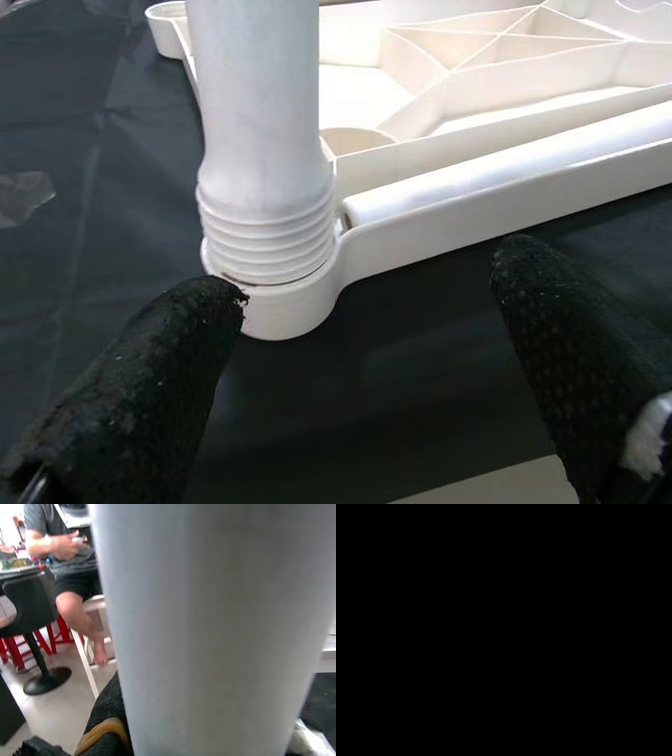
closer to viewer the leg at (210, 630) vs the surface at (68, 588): The leg at (210, 630).
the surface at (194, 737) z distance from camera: 62 millimetres.
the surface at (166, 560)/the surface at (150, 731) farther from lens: The surface at (150, 731).
